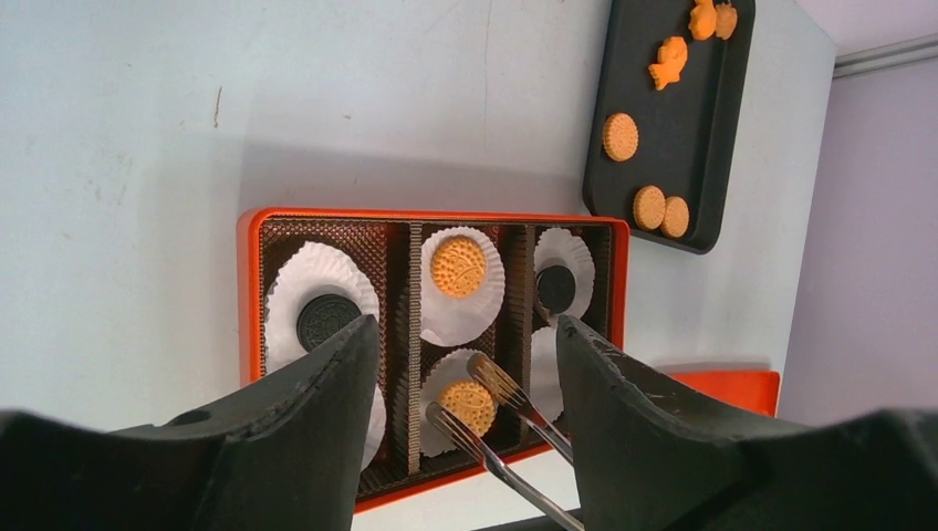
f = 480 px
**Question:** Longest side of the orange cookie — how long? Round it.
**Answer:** 5 cm

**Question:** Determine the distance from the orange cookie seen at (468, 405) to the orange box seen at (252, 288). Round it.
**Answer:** 20 cm

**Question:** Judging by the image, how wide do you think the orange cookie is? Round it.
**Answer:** 3 cm

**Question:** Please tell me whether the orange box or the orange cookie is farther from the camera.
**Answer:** The orange cookie

